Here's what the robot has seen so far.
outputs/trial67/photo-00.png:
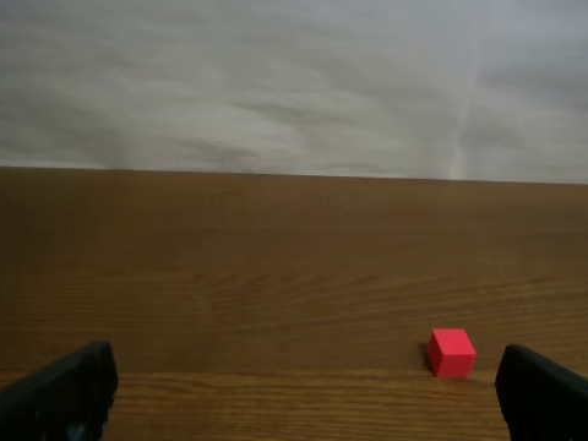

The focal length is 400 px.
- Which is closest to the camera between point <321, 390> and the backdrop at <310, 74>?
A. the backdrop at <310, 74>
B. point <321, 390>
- B.
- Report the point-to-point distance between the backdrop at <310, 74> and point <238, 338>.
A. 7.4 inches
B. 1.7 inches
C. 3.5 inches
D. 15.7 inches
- D.
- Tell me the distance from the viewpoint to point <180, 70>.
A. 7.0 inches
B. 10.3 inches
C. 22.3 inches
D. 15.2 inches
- C.
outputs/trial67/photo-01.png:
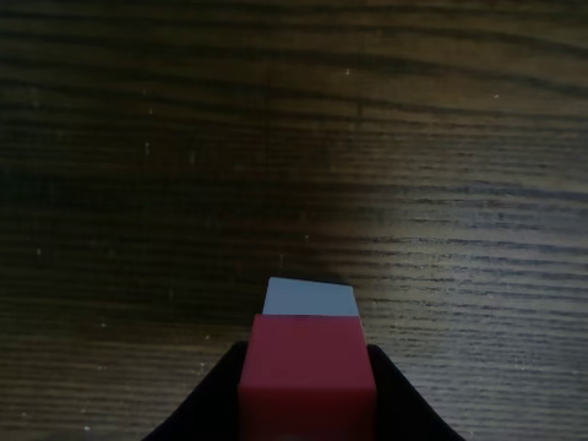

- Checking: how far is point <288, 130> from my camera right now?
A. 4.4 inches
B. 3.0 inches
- A.
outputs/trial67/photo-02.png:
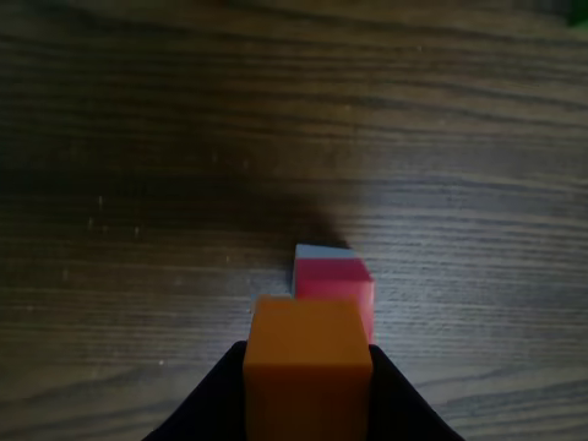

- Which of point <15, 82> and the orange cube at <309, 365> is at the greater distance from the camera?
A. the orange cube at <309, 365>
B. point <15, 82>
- B.
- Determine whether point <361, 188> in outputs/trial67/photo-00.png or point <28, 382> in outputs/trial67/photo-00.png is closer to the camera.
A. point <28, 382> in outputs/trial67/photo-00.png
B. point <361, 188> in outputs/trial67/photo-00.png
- A.
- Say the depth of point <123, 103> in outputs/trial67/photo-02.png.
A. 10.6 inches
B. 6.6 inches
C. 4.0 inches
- B.
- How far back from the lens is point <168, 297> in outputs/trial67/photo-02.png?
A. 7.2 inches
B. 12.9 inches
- A.
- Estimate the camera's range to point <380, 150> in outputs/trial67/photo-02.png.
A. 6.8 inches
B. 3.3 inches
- A.
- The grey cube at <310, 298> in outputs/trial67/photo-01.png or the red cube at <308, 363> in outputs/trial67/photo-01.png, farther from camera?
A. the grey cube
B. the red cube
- A.
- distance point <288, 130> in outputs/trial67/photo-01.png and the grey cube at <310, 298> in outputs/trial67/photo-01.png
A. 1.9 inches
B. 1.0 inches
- A.
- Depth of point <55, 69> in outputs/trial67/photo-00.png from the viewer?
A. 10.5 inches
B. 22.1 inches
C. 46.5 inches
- B.
